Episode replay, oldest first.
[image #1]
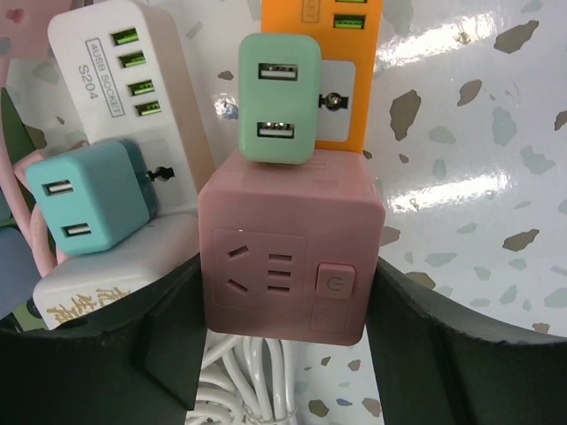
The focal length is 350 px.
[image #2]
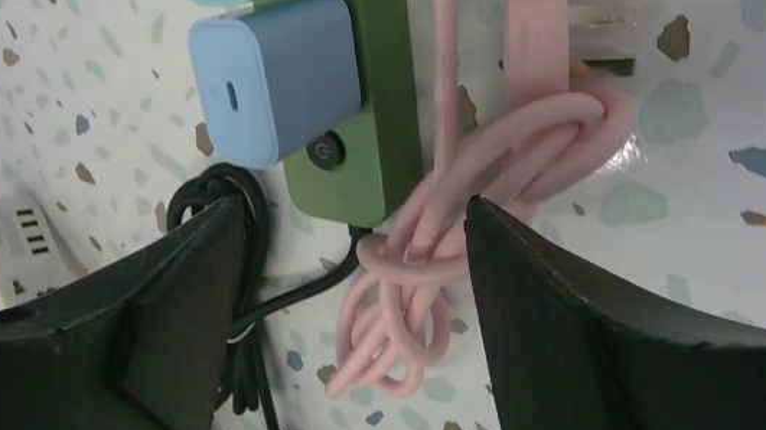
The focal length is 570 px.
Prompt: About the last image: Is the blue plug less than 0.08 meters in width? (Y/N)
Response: Y

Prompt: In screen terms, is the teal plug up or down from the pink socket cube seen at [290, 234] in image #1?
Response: Up

